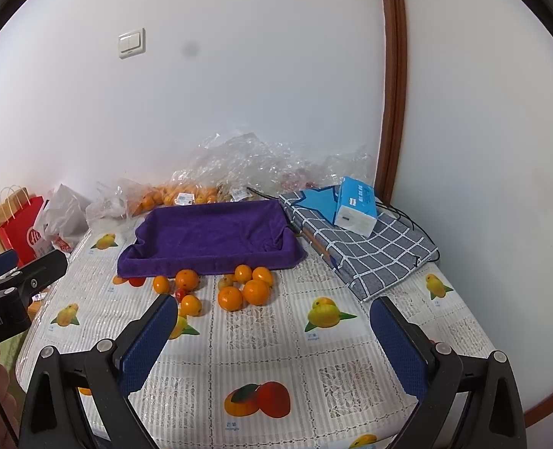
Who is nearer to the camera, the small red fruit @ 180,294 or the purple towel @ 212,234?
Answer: the small red fruit
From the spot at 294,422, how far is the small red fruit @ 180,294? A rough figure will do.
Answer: 26 cm
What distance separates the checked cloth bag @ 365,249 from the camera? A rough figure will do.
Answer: 45 cm
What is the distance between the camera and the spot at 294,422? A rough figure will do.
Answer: 21 cm
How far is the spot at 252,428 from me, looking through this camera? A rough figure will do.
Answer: 20 cm
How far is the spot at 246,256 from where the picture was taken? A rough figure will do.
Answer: 41 cm
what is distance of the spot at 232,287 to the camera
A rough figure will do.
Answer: 36 cm
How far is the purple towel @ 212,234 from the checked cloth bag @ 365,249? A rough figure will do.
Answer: 33 cm
